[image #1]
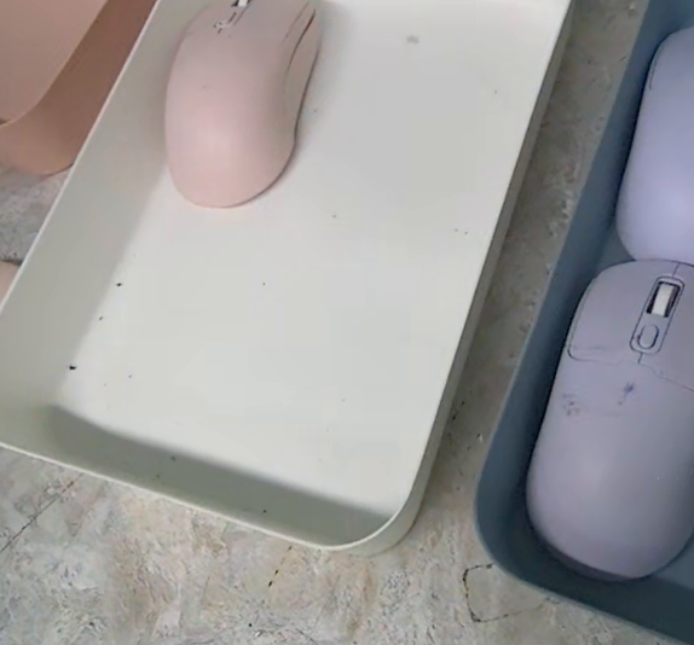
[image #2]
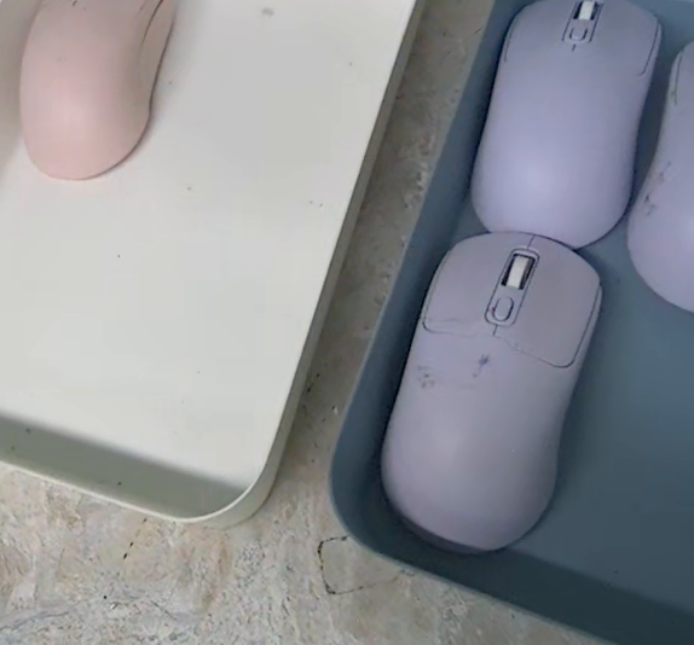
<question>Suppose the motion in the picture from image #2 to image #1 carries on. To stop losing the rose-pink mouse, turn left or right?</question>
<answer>right</answer>
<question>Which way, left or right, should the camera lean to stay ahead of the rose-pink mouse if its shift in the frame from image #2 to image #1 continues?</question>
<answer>right</answer>
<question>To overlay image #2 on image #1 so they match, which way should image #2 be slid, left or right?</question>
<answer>right</answer>
